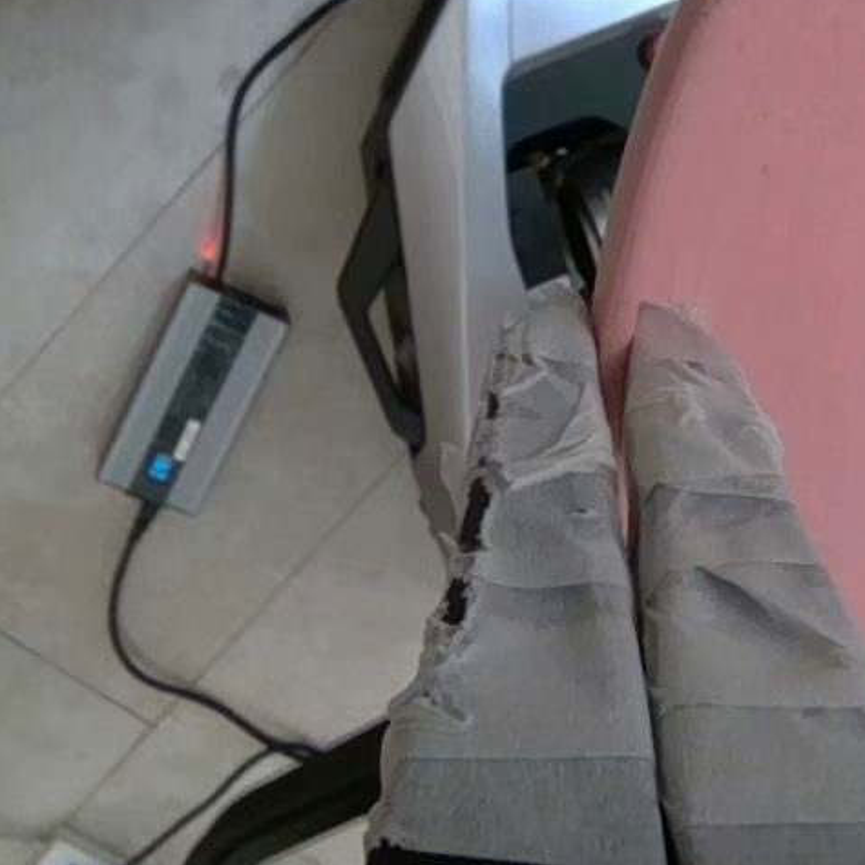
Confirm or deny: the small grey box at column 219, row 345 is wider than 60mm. Yes
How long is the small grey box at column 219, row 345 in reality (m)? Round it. 0.21m
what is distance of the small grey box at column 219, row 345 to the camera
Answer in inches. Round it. 42in
